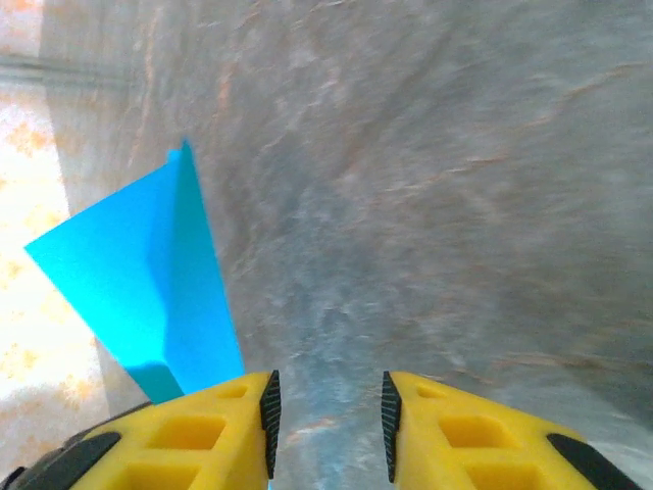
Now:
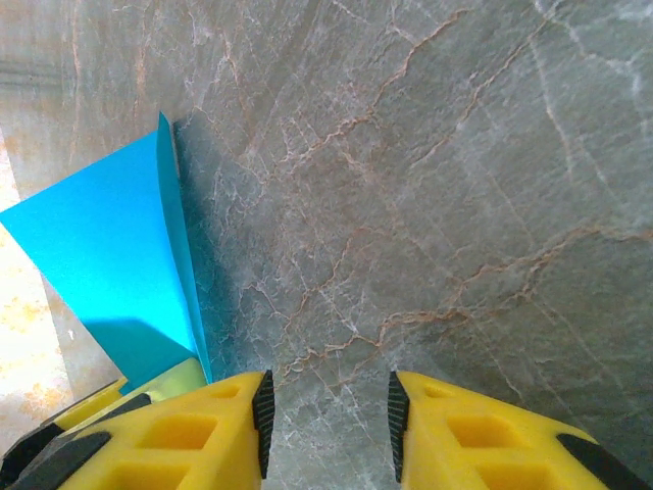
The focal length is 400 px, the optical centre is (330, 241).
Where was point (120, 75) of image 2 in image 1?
[200, 87]
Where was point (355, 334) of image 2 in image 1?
[458, 366]
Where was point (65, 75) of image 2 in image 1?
[134, 81]
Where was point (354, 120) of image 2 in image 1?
[482, 159]
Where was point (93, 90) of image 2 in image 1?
[165, 98]
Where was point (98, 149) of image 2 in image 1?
[164, 155]
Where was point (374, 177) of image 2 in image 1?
[501, 216]
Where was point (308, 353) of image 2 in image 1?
hidden
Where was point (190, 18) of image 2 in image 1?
[291, 41]
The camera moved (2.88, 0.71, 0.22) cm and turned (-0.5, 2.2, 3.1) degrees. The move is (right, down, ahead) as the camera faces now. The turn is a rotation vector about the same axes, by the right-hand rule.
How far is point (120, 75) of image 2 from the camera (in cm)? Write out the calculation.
Match in image 1: (200, 87)
Lens distortion: small
Corrected for the turn = (200, 87) rotated by (0.5, -2.2, -3.1) degrees = (174, 89)
Disparity in x = 174 - 120 = 54 px
Pixels from centre = 174 - 330 = -156 px
Depth = (focal length * move right - pixels from centre * move ahead) / disparity = (400 * 2.88 - (-156) * 0.22) / 54 = (1152 - (-34.32)) / 54 = 1186.32 / 54 = 22.0 cm
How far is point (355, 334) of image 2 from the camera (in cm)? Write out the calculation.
Match in image 1: (458, 366)
Lens distortion: small
Corrected for the turn = (458, 366) rotated by (0.5, -2.2, -3.1) degrees = (447, 354)
Disparity in x = 447 - 355 = 92 px
Pixels from centre = 447 - 330 = 117 px
Depth = (focal length * move right - pixels from centre * move ahead) / disparity = (400 * 2.88 - 117 * 0.22) / 92 = (1152 - 25.74) / 92 = 1126.26 / 92 = 12.2 cm
